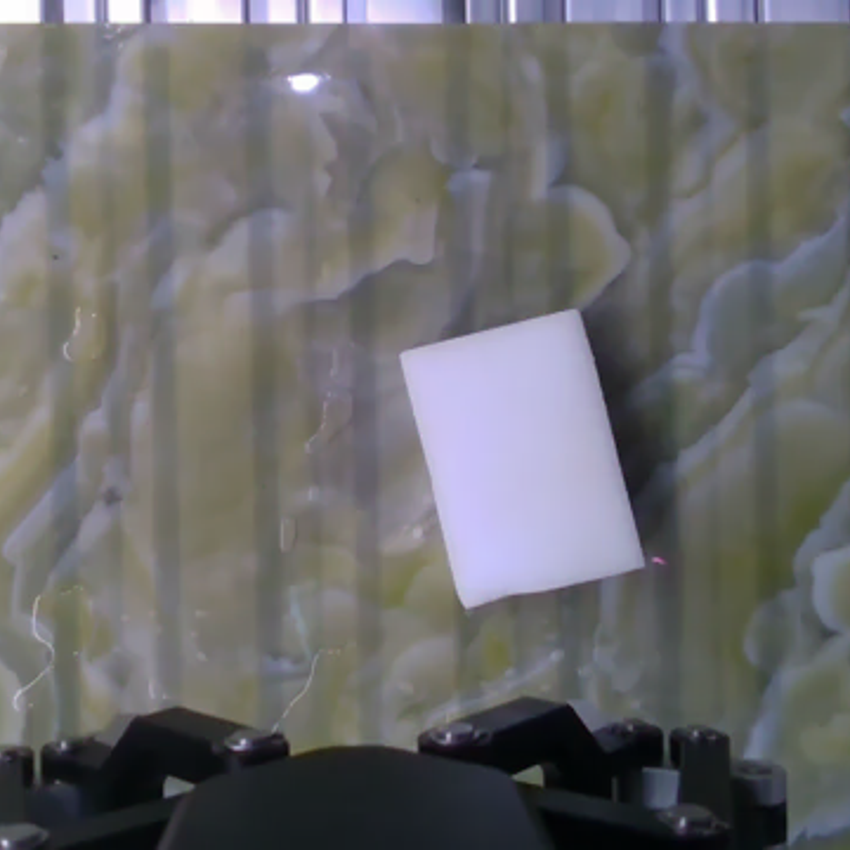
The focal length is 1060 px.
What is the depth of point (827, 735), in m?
0.413
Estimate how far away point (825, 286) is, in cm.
41.3
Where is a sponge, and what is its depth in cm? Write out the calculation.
Location: (504, 390)
Endpoints: (491, 331), (553, 588)
Span in the image = √((553 - 491)² + (588 - 331)²) = 264 px
Real span ≈ 9.5 cm
Depth = focal length × real span / span in the image = 1060 × 9.5 / 264 = 38.1 cm
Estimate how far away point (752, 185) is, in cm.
41.2
